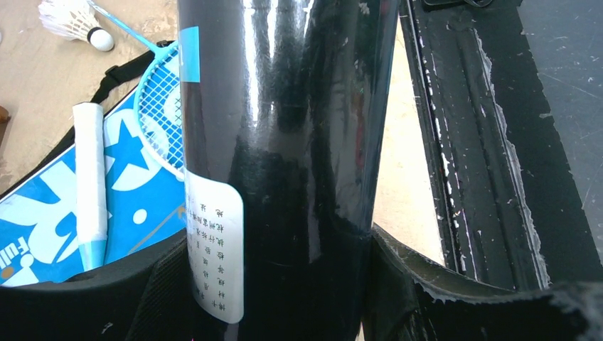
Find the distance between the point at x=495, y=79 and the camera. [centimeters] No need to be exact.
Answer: Roughly 33 cm.
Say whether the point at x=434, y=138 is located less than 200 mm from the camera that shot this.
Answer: Nope
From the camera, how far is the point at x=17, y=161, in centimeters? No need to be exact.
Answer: The point at x=17, y=161 sits about 38 cm away.
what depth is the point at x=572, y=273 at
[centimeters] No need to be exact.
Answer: Roughly 25 cm from the viewpoint.
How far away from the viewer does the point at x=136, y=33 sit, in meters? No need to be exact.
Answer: The point at x=136, y=33 sits about 0.40 m away.
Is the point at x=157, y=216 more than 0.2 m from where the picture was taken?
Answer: Yep
